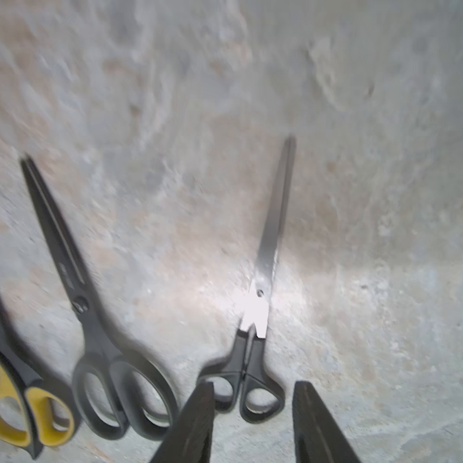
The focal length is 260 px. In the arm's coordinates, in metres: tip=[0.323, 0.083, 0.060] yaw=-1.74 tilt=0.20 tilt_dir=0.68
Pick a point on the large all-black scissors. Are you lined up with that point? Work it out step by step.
Large all-black scissors: at (111, 362)
Spot straight below the gripper: (268, 314)
Error right in the picture ~ -0.095 m
Error up in the picture ~ -0.037 m
Picture right, in the arm's axes = (cos(yaw), sin(yaw)) = (cos(-1.74), sin(-1.74)) = (-0.168, -0.986)
Picture up, in the arm's axes = (-sin(yaw), cos(yaw)) = (0.986, -0.168)
Move = error right * picture right + error up * picture up = -0.095 * (-0.168, -0.986) + (-0.037) * (0.986, -0.168) = (-0.021, 0.100) m
Target = tip + move = (0.323, 0.083) + (-0.021, 0.100) = (0.302, 0.183) m
Length of the move = sqrt((-0.021)**2 + 0.100**2) = 0.102 m
Lined up (within 0.02 m)? 0.102 >= 0.02, so no
